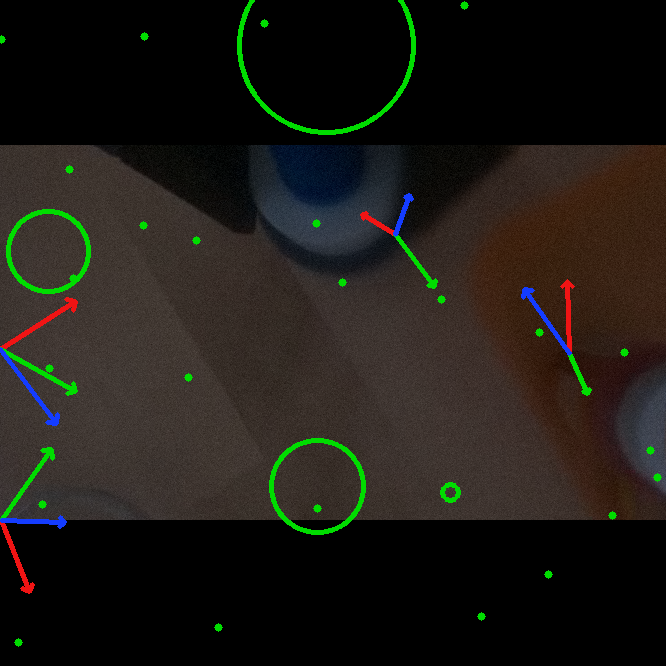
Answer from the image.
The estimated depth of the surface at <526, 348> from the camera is 20.4 cm.
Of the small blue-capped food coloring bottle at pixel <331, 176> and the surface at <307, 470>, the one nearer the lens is the small blue-capped food coloring bottle at pixel <331, 176>.
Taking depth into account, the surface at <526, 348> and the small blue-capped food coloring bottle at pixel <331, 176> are 14.0 cm apart.
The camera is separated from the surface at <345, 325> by 21.9 cm.
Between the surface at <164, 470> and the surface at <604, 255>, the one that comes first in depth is the surface at <604, 255>.
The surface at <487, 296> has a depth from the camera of 20.7 cm.
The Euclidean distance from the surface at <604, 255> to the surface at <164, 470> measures 18.4 cm.
